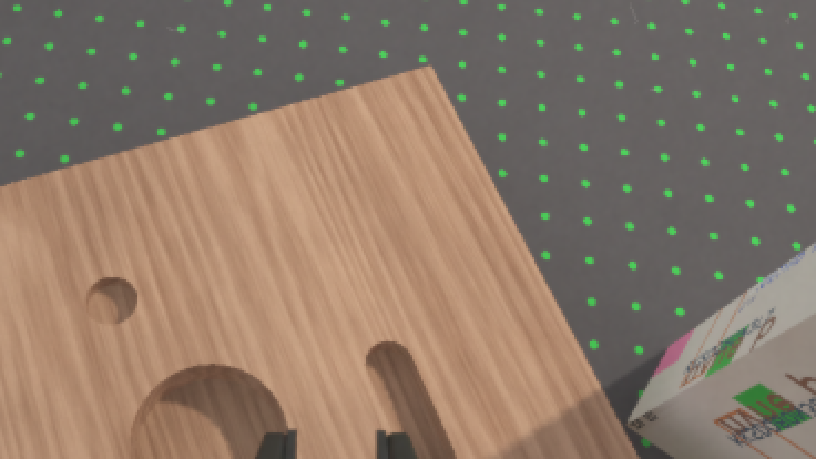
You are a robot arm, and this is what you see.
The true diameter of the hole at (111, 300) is 1.3 cm.
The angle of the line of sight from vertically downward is 28°.
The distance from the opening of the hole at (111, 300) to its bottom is 0.5 cm.
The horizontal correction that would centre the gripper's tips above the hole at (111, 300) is 6.8 cm.
